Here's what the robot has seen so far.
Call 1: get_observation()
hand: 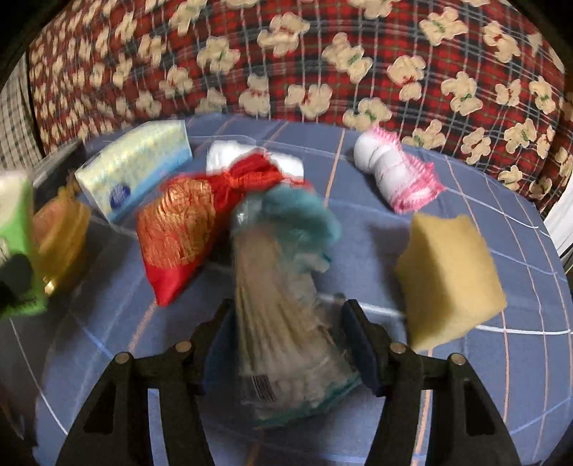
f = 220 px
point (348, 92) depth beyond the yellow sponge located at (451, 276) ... 19 centimeters.
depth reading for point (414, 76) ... 21 centimeters.
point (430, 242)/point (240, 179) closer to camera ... Point (430, 242).
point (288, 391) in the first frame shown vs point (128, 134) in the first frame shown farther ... Point (128, 134) in the first frame shown.
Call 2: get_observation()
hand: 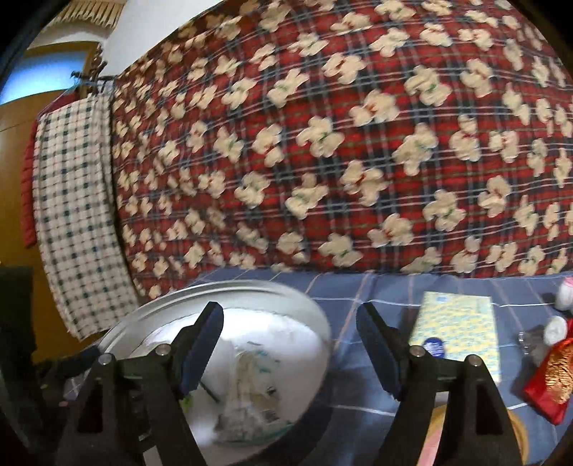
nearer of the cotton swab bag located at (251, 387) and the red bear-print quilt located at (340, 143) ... The cotton swab bag.
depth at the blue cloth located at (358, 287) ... 36 centimeters.
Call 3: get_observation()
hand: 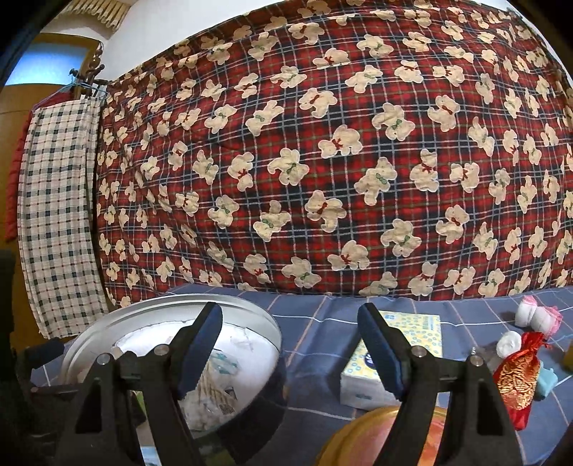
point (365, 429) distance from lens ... 10 centimeters.
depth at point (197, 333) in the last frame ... 9 centimeters.
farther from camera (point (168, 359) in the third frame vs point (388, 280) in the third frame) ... Point (388, 280) in the third frame.
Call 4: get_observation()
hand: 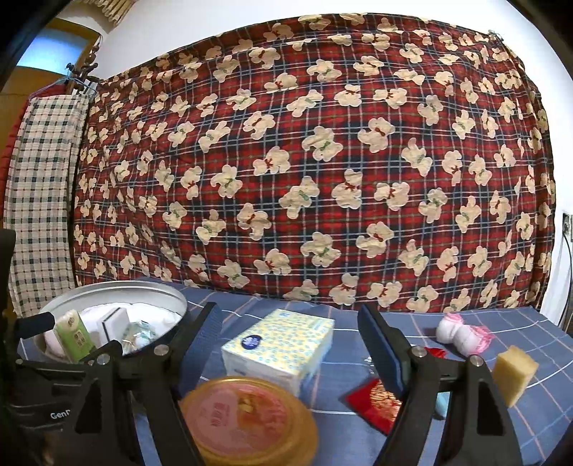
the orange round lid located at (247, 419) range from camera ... 12 centimeters.
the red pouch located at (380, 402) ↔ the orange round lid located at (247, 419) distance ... 12 centimeters.
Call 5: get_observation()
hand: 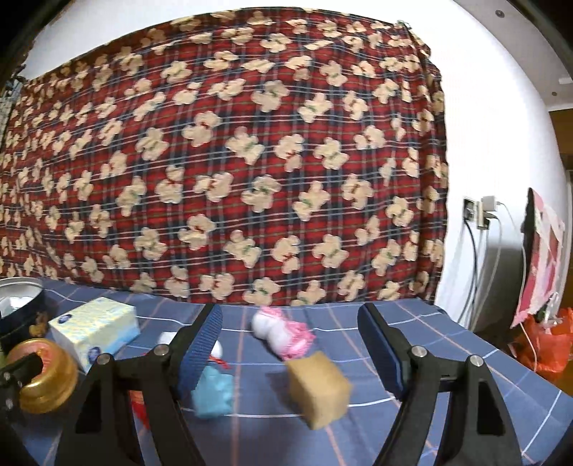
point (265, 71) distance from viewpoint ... 36 centimeters.
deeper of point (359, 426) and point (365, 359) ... Point (365, 359).
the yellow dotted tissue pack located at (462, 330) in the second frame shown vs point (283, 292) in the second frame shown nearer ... The yellow dotted tissue pack located at (462, 330) in the second frame shown.
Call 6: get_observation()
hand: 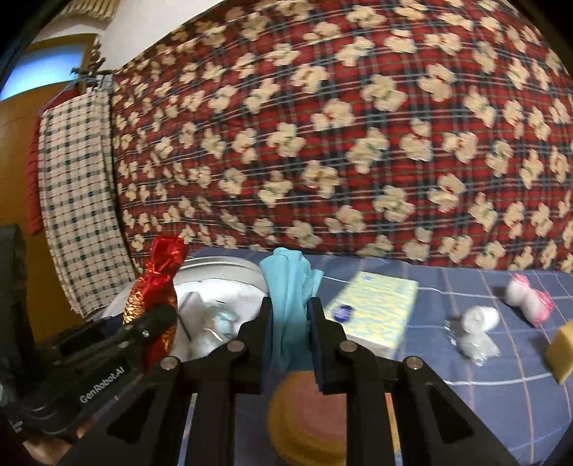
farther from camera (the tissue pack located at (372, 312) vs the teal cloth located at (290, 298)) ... The tissue pack.
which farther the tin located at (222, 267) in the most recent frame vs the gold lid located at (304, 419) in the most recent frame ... The tin.
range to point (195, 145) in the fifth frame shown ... 37 centimeters.
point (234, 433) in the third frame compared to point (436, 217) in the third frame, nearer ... Point (234, 433) in the third frame.
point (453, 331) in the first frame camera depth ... 8 centimeters.
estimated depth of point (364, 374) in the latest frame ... 6 centimeters.
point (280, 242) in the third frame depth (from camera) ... 43 centimeters.
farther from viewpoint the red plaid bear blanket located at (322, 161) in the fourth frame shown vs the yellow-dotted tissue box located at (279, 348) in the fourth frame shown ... The red plaid bear blanket.
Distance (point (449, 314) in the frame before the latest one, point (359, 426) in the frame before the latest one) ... 63 centimeters.
